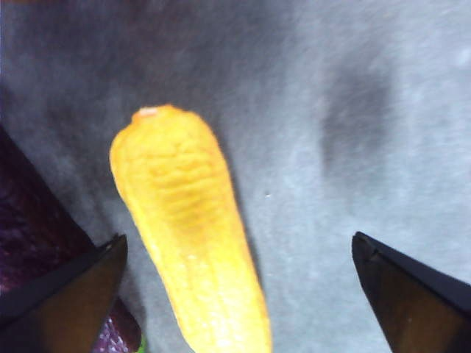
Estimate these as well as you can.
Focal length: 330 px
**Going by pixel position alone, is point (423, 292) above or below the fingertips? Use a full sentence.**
In the frame, point (423, 292) is below the fingertips.

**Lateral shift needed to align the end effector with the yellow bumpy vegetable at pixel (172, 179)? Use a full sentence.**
Measured sideways from the fingers, the position of the yellow bumpy vegetable at pixel (172, 179) is 0.024 m left.

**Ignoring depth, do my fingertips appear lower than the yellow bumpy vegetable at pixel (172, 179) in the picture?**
Yep.

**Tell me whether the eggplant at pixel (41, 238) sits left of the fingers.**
yep

